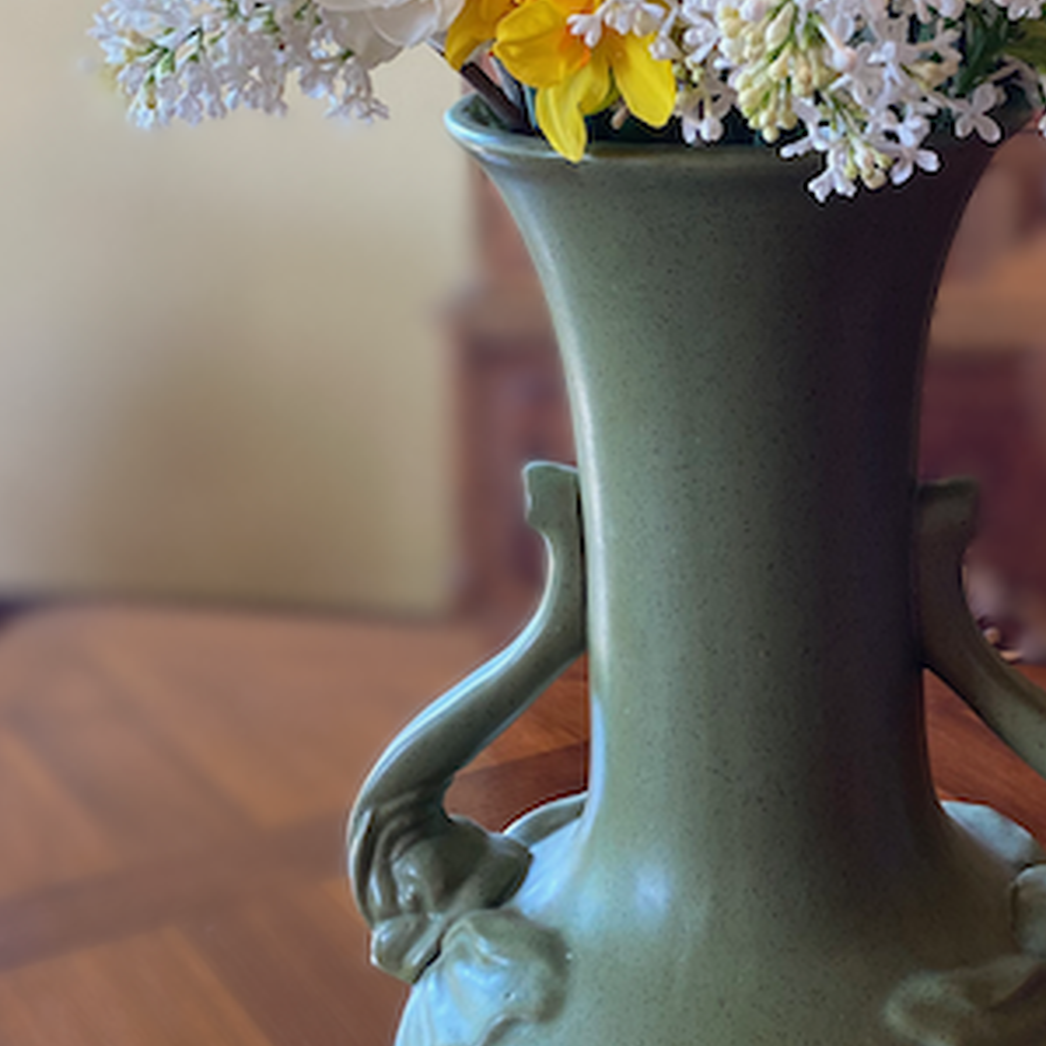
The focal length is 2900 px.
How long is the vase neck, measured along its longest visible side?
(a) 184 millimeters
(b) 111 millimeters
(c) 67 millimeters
a
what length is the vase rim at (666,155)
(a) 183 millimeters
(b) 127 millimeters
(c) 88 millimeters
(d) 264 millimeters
b
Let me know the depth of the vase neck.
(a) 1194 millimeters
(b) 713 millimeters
b
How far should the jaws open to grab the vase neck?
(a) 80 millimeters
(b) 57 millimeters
a
